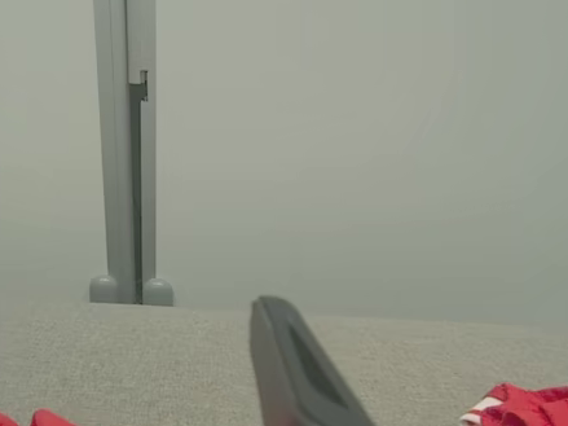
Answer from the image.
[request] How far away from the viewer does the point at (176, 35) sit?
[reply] 28.6 inches
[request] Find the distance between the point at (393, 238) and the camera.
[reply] 32.5 inches
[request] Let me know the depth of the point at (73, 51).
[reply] 28.6 inches
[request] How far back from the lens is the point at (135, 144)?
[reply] 30.8 inches
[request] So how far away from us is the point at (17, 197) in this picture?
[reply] 30.7 inches
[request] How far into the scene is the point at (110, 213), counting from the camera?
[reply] 31.4 inches
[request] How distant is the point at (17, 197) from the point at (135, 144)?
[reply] 6.7 inches
